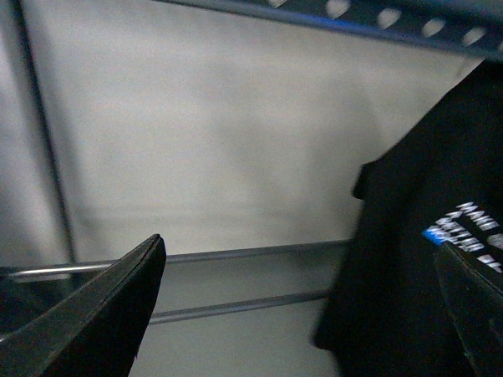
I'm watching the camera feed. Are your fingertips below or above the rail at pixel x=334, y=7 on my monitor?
below
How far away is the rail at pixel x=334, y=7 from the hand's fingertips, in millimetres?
253
